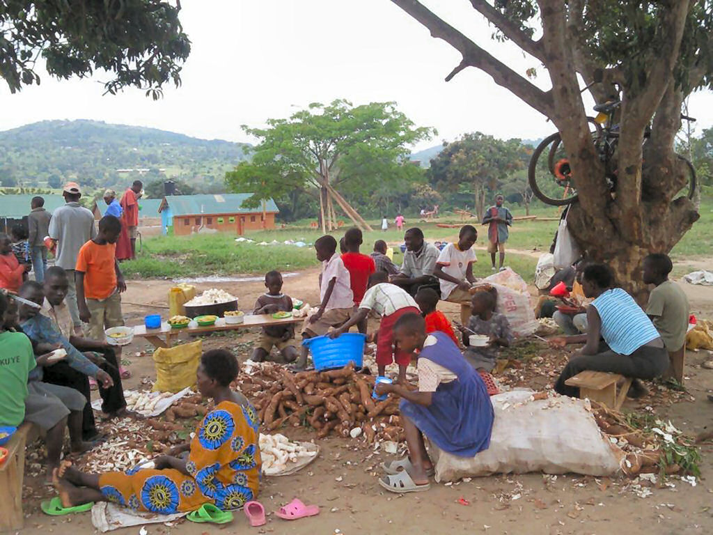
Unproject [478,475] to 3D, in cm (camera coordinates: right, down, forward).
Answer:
(78, 133, 391)

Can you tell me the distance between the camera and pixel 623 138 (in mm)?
6031

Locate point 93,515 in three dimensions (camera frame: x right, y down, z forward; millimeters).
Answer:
(-1522, 1433, 3523)

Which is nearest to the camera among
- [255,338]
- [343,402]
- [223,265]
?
[343,402]

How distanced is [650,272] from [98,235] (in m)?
5.27

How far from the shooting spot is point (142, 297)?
11383 mm

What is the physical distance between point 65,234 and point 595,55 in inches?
255

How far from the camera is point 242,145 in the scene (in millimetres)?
35750

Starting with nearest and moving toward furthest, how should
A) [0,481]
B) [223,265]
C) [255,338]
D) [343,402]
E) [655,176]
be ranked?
[0,481]
[343,402]
[655,176]
[255,338]
[223,265]

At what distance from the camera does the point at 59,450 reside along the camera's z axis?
399 centimetres

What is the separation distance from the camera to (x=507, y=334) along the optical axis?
6.11 m

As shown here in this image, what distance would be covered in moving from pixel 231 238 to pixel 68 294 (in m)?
19.5

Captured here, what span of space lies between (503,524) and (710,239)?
18.1 meters

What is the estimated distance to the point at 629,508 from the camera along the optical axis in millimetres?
3475

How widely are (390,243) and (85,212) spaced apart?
51.4 ft

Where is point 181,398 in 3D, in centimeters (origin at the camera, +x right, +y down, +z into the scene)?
(-158, 118, 550)

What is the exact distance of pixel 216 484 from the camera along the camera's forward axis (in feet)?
11.7

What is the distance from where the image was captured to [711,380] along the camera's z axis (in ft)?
19.6

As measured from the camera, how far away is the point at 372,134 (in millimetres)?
34719

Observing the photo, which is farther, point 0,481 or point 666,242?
point 666,242

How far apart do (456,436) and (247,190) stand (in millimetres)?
30727

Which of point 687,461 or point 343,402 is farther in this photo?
point 343,402

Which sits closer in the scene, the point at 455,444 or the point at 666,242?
the point at 455,444
